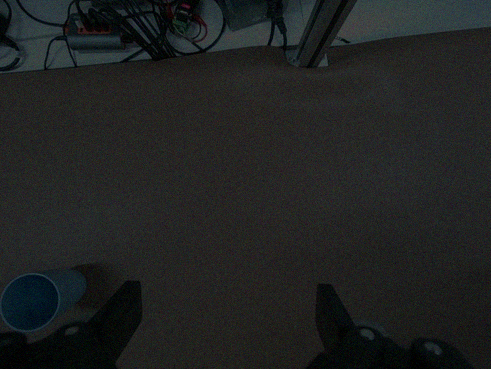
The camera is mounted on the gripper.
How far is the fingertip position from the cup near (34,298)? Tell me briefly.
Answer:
Distance from the claw tips to the cup near (34,298) is estimated at 44.8 centimeters.
